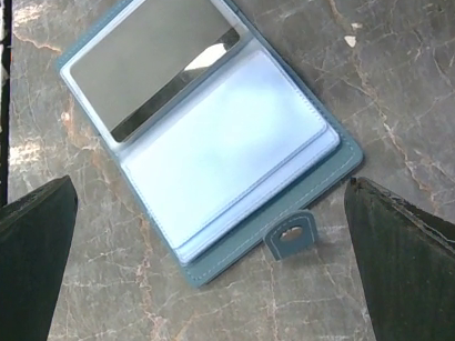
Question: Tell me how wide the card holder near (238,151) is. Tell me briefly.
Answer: To fit around the card holder near (238,151), the fingers should spread 0.099m.

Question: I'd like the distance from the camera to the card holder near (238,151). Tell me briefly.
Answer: The card holder near (238,151) is at a depth of 0.230m.

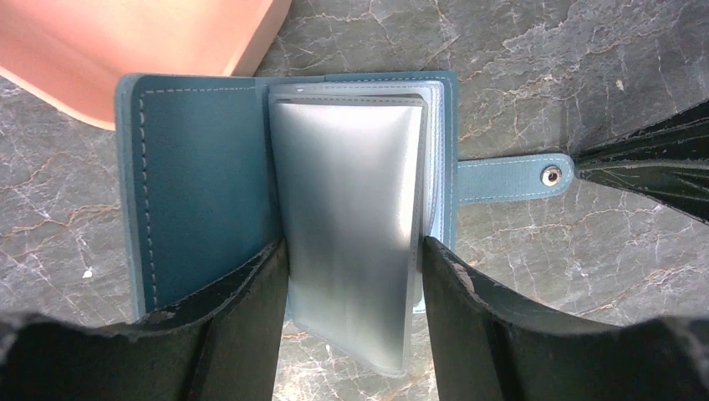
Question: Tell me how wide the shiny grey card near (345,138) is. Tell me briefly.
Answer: To fit around the shiny grey card near (345,138), the fingers should spread 0.051m.

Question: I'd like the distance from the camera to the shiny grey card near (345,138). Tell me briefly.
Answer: The shiny grey card near (345,138) is at a depth of 0.121m.

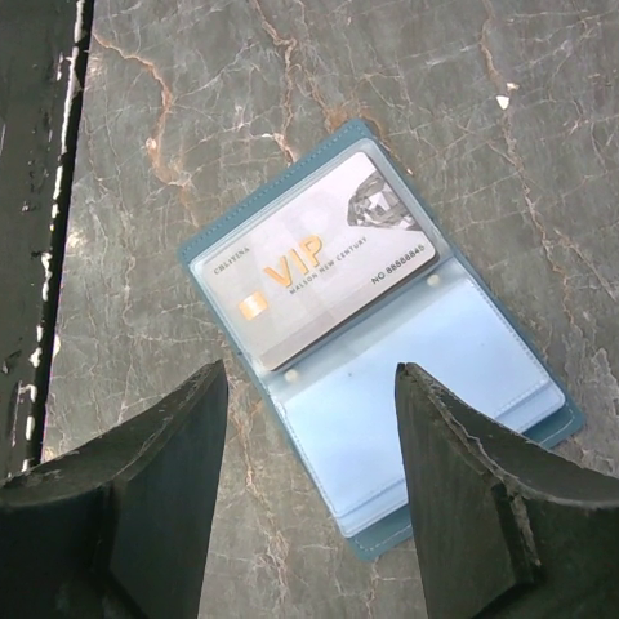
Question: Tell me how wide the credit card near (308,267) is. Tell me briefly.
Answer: To fit around the credit card near (308,267), the fingers should spread 0.055m.

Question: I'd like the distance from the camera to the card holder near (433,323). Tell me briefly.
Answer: The card holder near (433,323) is at a depth of 0.222m.

